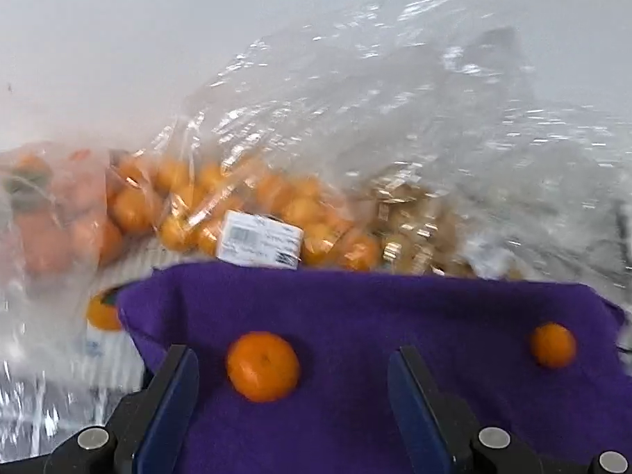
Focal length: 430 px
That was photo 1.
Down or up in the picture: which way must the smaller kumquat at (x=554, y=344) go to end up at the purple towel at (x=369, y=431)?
down
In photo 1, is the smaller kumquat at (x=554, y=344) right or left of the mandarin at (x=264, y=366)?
right
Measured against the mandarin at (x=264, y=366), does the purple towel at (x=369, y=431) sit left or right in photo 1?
right
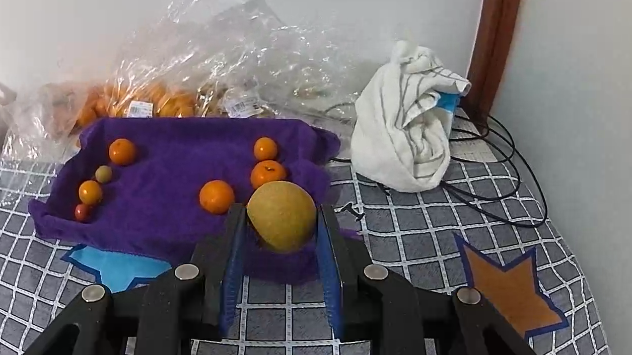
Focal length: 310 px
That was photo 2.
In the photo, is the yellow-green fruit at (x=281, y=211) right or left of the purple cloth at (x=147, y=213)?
right
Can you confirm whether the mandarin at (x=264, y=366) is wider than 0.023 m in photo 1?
yes
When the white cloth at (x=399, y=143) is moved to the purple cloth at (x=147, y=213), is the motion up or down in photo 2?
down
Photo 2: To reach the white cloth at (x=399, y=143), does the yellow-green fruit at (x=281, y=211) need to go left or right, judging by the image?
right
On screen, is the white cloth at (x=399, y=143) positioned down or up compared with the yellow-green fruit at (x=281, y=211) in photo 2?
up
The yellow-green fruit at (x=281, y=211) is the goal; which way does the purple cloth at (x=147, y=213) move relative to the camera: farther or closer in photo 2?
closer
